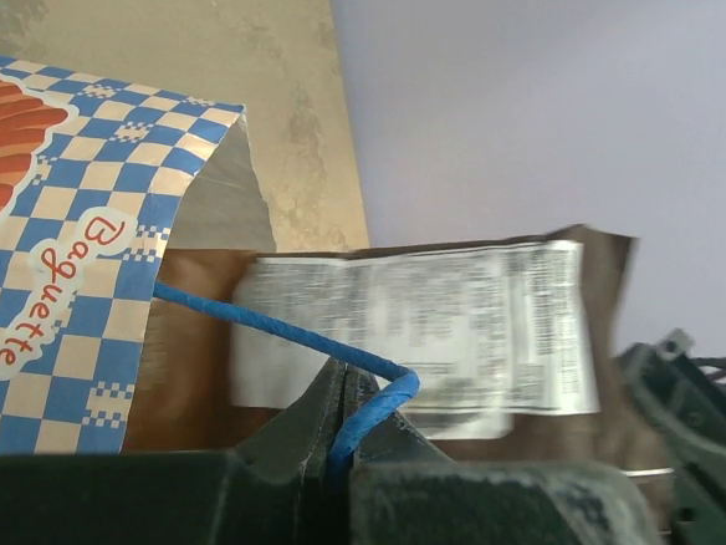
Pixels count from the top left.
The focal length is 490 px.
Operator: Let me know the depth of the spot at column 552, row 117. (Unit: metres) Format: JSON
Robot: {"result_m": 0.760}
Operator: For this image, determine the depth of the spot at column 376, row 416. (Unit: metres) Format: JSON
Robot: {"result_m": 0.093}
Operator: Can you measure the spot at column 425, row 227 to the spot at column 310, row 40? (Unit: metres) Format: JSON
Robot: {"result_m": 0.373}
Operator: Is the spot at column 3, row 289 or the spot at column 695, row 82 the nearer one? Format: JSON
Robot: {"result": "spot at column 3, row 289"}
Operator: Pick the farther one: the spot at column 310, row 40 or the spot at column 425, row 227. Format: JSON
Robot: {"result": "spot at column 425, row 227"}
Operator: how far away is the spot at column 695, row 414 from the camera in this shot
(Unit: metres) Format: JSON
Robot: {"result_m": 0.221}
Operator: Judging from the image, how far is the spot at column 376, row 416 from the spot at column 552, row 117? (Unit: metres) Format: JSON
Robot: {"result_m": 0.780}
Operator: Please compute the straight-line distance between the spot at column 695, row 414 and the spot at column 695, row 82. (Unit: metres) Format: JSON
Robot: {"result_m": 0.631}
